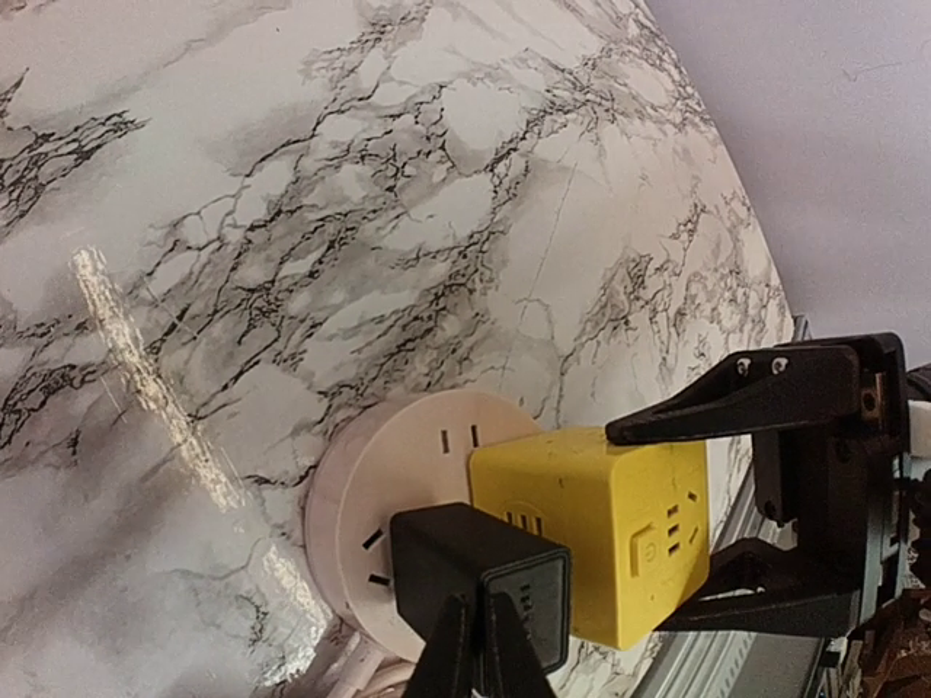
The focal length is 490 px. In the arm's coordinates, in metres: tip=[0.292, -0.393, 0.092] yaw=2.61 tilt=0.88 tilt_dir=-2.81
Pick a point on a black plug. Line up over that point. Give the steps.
Black plug: pixel (457, 551)
Spot straight below the gripper: (401, 583)
Error right in the image ≈ 0.003 m
Error up in the image ≈ 0.011 m
Image right, in the arm's axes = (cos(yaw), sin(yaw)) = (cos(2.61), sin(2.61)) = (-0.862, 0.507)
Image up, in the arm's axes = (-sin(yaw), cos(yaw)) = (-0.507, -0.862)
Move = error right * image right + error up * image up = 0.003 * (-0.862, 0.507) + 0.011 * (-0.507, -0.862) = (-0.008, -0.008) m
New position = tip + move = (0.292, -0.393) + (-0.008, -0.008) = (0.284, -0.401) m
Length of the move = sqrt((-0.008)^2 + (-0.008)^2) = 0.011 m
Lined up to begin with (within 0.02 m)? 0.011 < 0.02, so yes
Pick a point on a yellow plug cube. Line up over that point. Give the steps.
Yellow plug cube: pixel (626, 508)
Spot straight below the gripper: (401, 583)
Error right in the image ≈ 0.046 m
Error up in the image ≈ 0.018 m
Image right, in the arm's axes = (cos(yaw), sin(yaw)) = (cos(2.61), sin(2.61)) = (-0.862, 0.507)
Image up, in the arm's axes = (-sin(yaw), cos(yaw)) = (-0.507, -0.862)
Move = error right * image right + error up * image up = 0.046 * (-0.862, 0.507) + 0.018 * (-0.507, -0.862) = (-0.049, 0.008) m
New position = tip + move = (0.292, -0.393) + (-0.049, 0.008) = (0.243, -0.385) m
Length of the move = sqrt((-0.049)^2 + 0.008^2) = 0.050 m
Lined up to begin with (within 0.02 m)? 0.050 >= 0.02, so no
